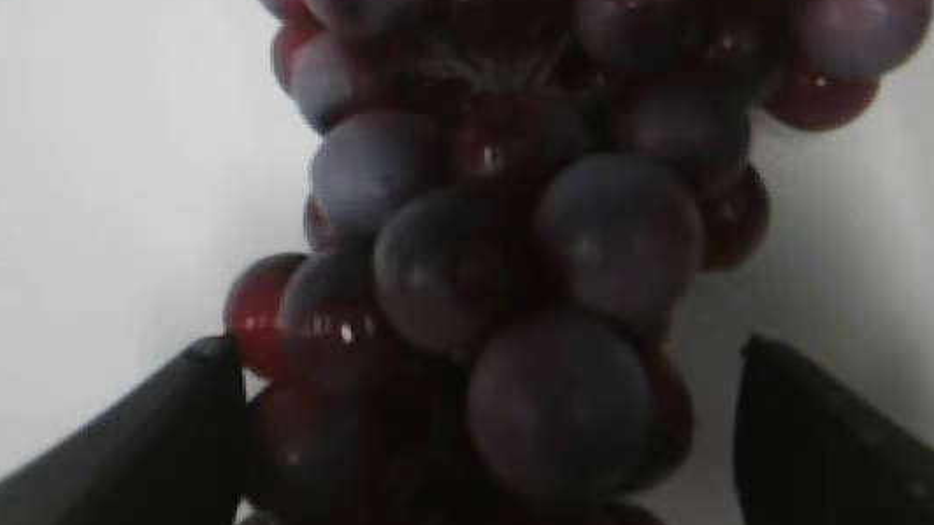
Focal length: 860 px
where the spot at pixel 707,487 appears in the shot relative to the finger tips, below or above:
Below.
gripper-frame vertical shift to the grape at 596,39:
Up 5.1 centimetres.
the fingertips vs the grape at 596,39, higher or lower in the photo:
Lower.
